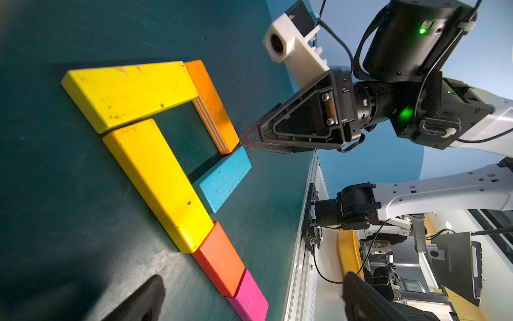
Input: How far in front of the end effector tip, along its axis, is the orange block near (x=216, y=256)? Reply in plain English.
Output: About 4.1 centimetres.
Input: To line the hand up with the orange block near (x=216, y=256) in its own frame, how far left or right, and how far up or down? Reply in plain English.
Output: The sideways and vertical offset from the gripper's axis to the orange block near (x=216, y=256) is 3.1 centimetres to the left and 3.9 centimetres down.
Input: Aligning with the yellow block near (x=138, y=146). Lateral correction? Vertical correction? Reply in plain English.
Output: 7.0 centimetres to the left and 5.1 centimetres up, roughly.
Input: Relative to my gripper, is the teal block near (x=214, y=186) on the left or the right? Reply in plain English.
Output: Left!
